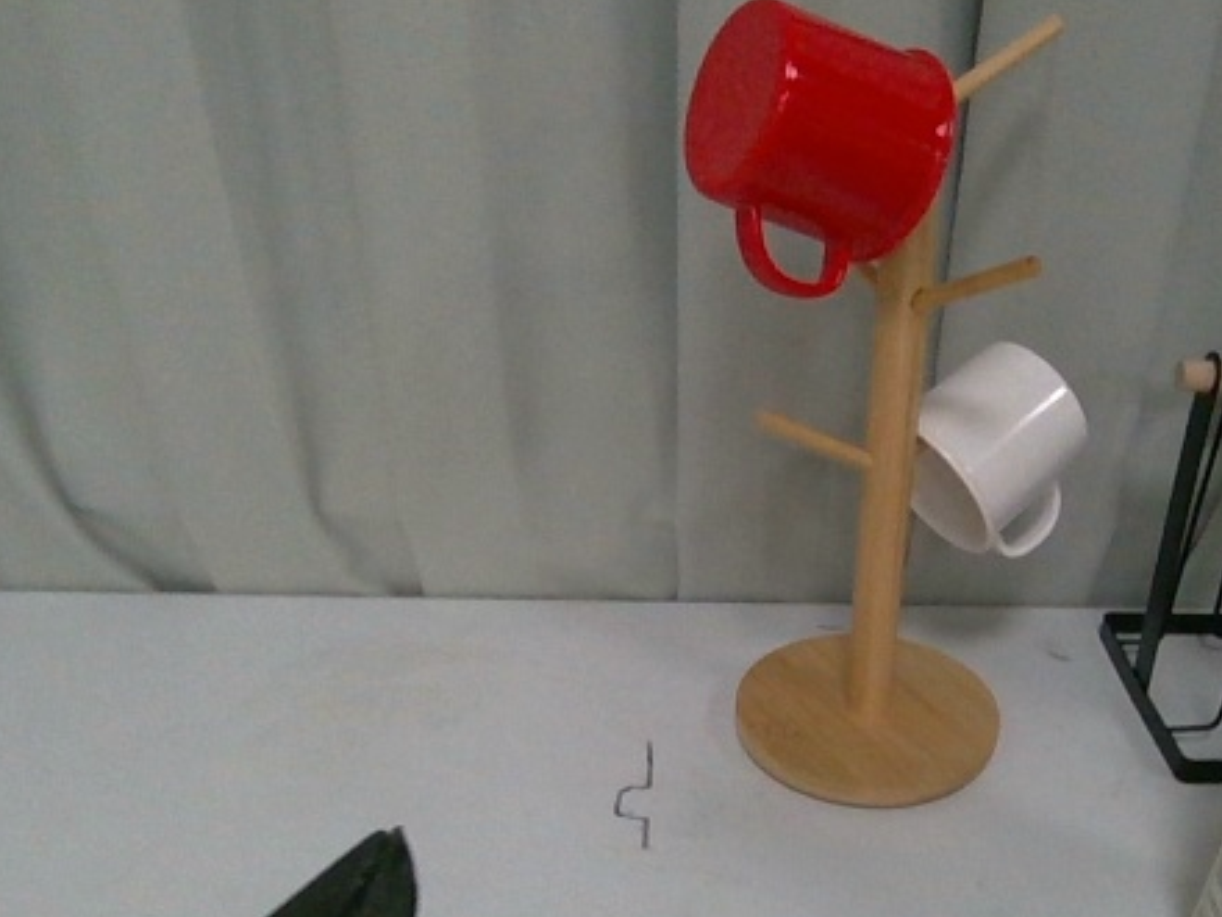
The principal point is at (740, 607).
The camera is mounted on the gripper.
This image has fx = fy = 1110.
What would the coordinates of the small white mug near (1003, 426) be in the camera's reference frame (x right, y forward, z up), in cm?

[11.0, 46.6, 7.7]

From the gripper camera's point of view, where exactly is the cup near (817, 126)? Please answer with x, y, z in cm using the axes x right, y forward, z up.

[2.4, 35.2, 15.3]

Write the position of the wooden mug tree relative to the camera as x, y, z, in cm, using the axes x right, y forward, z up.

[5.8, 52.7, -5.0]

